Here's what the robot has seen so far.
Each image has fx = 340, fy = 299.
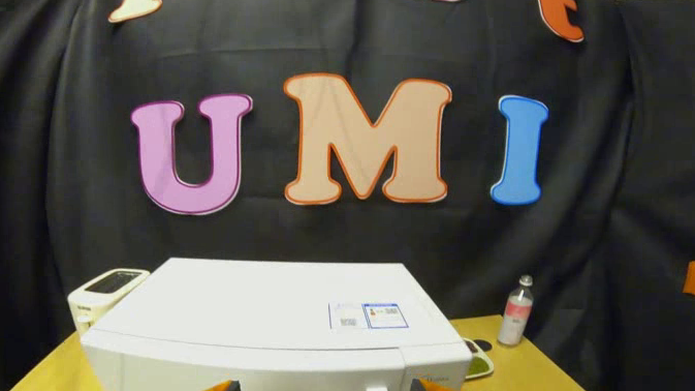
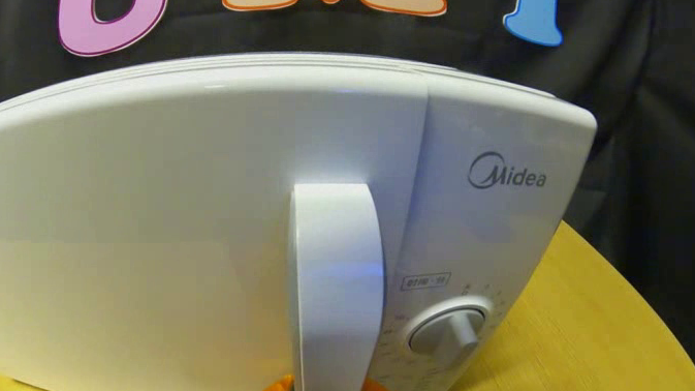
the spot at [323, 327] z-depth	72 mm.
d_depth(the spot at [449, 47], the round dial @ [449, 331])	362 mm.
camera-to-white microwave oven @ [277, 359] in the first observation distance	245 mm.
